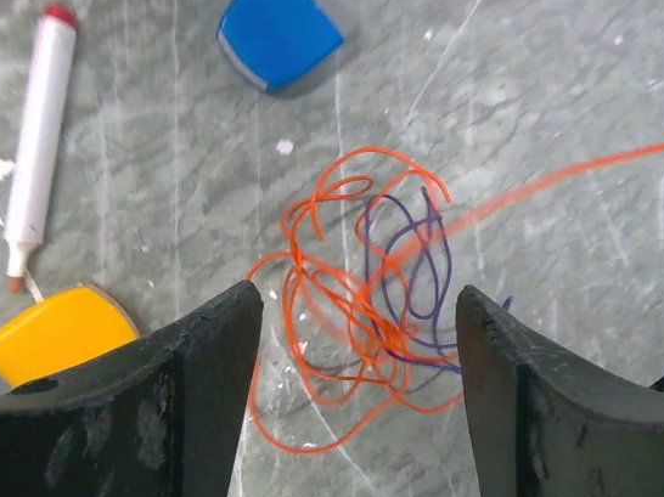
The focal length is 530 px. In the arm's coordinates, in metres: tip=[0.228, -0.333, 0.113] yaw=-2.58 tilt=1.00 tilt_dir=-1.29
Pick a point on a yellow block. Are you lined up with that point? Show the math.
Yellow block: pixel (77, 326)
Going straight down, the gripper lands at: (276, 281)
Offset right in the image ≈ -0.079 m
Offset up in the image ≈ -0.017 m
Image right, in the arm's axes = (cos(yaw), sin(yaw)) = (cos(-2.58), sin(-2.58)) = (-0.846, -0.533)
Image up, in the arm's axes = (-sin(yaw), cos(yaw)) = (0.533, -0.846)
Move = offset right × image right + offset up × image up = -0.079 × (-0.846, -0.533) + (-0.017) × (0.533, -0.846) = (0.058, 0.056) m
New position = tip + move = (0.228, -0.333) + (0.058, 0.056) = (0.286, -0.277) m
Length of the move = √(0.058² + 0.056²) = 0.081 m
Lined up (within 0.02 m)? 0.081 ≥ 0.02, so no
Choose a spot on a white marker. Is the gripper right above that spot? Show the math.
White marker: pixel (55, 32)
Going straight down, the gripper lands at: (276, 281)
Offset right in the image ≈ -0.092 m
Offset up in the image ≈ 0.096 m
Image right, in the arm's axes = (cos(yaw), sin(yaw)) = (cos(-2.58), sin(-2.58)) = (-0.846, -0.533)
Image up, in the arm's axes = (-sin(yaw), cos(yaw)) = (0.533, -0.846)
Move = offset right × image right + offset up × image up = -0.092 × (-0.846, -0.533) + 0.096 × (0.533, -0.846) = (0.129, -0.032) m
New position = tip + move = (0.228, -0.333) + (0.129, -0.032) = (0.357, -0.365) m
Length of the move = √(0.129² + (-0.032)²) = 0.133 m
Lined up (within 0.02 m)? 0.133 ≥ 0.02, so no
